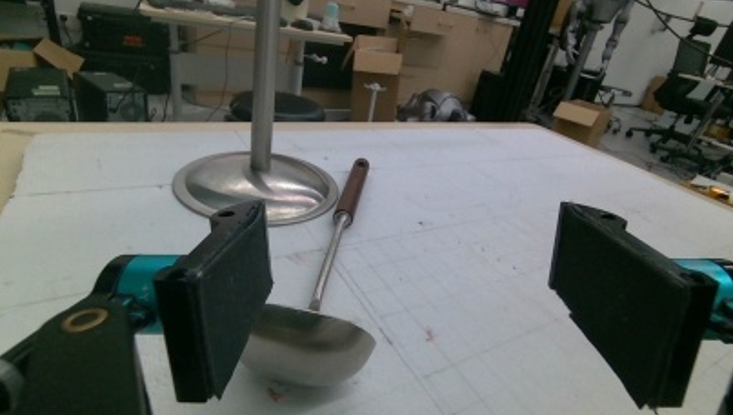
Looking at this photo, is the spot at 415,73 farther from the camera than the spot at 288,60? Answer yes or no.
Yes.
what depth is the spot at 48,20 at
2.37 m.
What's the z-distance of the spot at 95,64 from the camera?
2.51 m.
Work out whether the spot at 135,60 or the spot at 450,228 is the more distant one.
The spot at 135,60.
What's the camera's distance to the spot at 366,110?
2.46 m.
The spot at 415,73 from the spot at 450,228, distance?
2.94 m.
